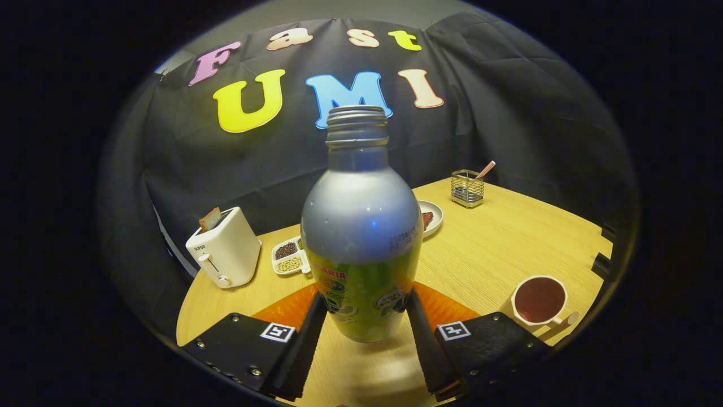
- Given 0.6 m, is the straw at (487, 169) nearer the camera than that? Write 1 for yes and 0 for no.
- 1
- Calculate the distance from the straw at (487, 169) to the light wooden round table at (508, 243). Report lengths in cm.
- 25.0 cm
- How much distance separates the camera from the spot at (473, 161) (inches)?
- 34.5 in
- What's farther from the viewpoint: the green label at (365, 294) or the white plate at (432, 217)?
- the white plate
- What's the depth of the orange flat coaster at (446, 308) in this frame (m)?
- 0.093 m
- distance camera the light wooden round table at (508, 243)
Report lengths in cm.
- 29.9 cm
